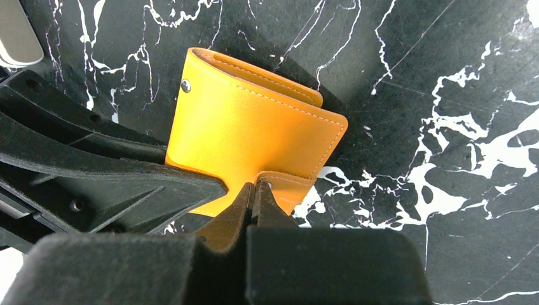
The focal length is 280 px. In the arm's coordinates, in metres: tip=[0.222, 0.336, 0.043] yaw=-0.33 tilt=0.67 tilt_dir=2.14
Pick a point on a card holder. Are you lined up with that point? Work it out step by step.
Card holder: at (254, 128)
Where the gripper would land if it went straight down: (279, 166)
Error right in the picture: about -0.001 m
Error up in the picture: about 0.034 m
Picture right, in the arm's axes = (cos(yaw), sin(yaw)) = (cos(-0.33), sin(-0.33)) = (0.946, -0.324)
Picture up, in the arm's axes = (-sin(yaw), cos(yaw)) = (0.324, 0.946)
Move = error right * picture right + error up * picture up = -0.001 * (0.946, -0.324) + 0.034 * (0.324, 0.946) = (0.010, 0.032) m
Target = tip + move = (0.222, 0.336) + (0.010, 0.032) = (0.232, 0.368) m
Distance to move = sqrt(0.010^2 + 0.032^2) = 0.034 m
Lined up (within 0.02 m)? 0.034 >= 0.02, so no
